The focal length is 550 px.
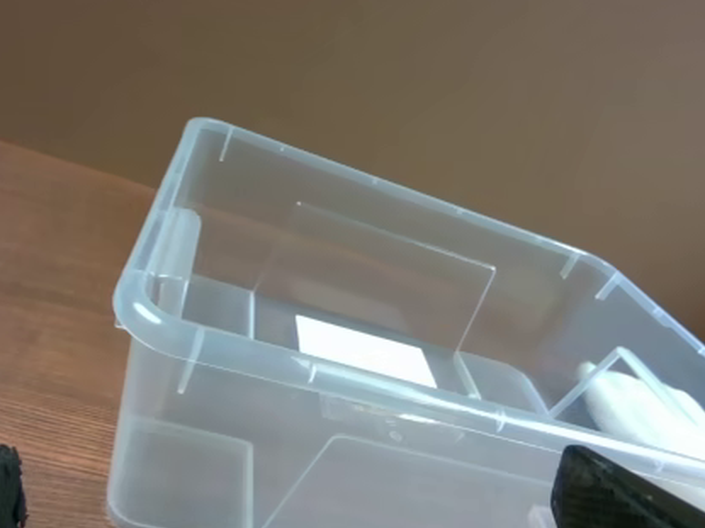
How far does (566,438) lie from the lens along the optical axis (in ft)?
0.755

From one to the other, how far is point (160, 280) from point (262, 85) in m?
0.378

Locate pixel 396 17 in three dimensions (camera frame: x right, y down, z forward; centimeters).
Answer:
(4.0, -23.5, 53.9)

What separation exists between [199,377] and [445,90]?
47.0 cm

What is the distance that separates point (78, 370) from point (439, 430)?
22.3cm

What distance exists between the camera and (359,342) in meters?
0.478

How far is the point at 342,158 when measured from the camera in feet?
1.974

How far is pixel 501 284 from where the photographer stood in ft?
1.665

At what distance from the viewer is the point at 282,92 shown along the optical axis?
0.556 m

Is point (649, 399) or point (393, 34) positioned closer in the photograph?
point (649, 399)

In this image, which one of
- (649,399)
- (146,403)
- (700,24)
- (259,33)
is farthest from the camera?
(700,24)

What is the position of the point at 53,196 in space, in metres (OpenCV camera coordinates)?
(-0.274, -0.063, 0.480)

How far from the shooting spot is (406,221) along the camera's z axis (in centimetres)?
46.1

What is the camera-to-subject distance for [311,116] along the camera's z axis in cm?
57.3

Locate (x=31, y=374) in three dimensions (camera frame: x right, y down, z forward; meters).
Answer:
(-0.187, 0.064, 0.300)

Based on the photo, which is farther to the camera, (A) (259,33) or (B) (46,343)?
(A) (259,33)

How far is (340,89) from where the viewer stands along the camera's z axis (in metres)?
0.564

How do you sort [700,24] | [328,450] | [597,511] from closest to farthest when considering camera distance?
[597,511] → [328,450] → [700,24]

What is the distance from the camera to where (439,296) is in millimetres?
504

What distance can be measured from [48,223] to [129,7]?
0.215 m

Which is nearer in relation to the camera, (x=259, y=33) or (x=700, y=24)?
(x=259, y=33)

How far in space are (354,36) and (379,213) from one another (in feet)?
0.656

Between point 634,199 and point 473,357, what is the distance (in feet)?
0.998
